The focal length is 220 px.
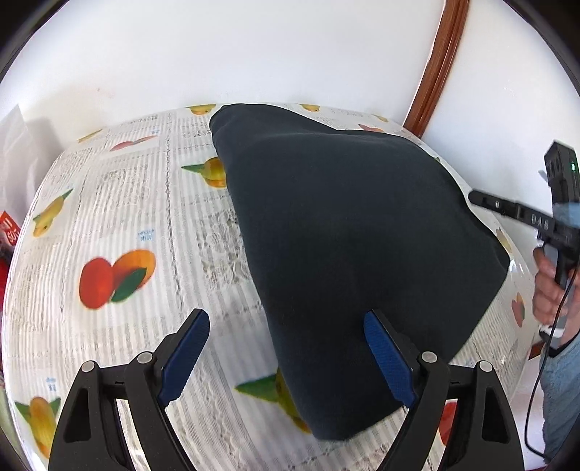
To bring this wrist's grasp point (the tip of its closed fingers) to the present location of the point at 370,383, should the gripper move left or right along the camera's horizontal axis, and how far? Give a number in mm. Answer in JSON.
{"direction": "right", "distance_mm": 45}

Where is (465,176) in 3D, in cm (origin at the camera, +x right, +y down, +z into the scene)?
(56.2, -23.9, 50.8)

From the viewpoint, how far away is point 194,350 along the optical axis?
0.090m

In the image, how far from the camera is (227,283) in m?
0.167

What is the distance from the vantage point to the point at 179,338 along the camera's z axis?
3.23 inches

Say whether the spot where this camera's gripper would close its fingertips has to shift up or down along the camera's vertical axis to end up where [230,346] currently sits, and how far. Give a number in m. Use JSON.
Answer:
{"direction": "down", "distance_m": 0.030}

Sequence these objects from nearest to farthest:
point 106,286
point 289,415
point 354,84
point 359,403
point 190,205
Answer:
1. point 359,403
2. point 289,415
3. point 106,286
4. point 190,205
5. point 354,84

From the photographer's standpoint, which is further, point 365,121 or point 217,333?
point 365,121

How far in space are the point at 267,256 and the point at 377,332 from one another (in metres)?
0.074

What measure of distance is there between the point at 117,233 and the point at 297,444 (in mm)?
232

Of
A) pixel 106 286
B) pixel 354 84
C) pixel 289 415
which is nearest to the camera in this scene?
pixel 289 415

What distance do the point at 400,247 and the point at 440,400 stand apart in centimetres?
12.0

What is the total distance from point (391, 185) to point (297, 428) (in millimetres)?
203

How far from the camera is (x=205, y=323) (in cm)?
10.8

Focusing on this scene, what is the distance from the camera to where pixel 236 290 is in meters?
0.165

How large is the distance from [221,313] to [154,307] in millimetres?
54

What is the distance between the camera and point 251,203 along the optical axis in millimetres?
149

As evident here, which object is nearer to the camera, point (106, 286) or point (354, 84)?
point (106, 286)

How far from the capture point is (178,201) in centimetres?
20.7

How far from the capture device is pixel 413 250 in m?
0.150

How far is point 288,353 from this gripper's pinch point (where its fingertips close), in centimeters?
2.9

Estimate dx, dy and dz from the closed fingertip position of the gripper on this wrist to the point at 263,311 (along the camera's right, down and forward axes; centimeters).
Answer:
(-1.7, 0.9, 2.9)

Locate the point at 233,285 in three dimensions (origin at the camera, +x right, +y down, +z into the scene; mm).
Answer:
(-41, 26, 167)

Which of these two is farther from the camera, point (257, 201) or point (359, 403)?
point (257, 201)

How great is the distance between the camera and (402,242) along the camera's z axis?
151 mm

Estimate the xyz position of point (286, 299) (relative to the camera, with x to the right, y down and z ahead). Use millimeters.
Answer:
(0, 26, 119)

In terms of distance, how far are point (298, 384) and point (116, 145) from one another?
0.405m
